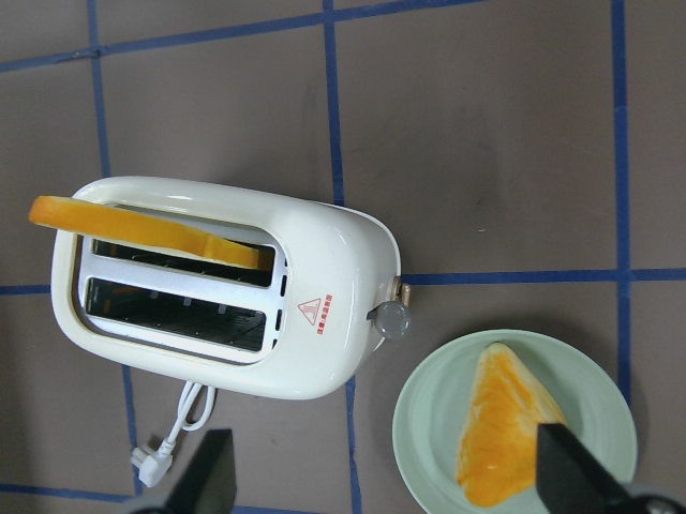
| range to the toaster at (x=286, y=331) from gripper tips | 15.4 centimeters |
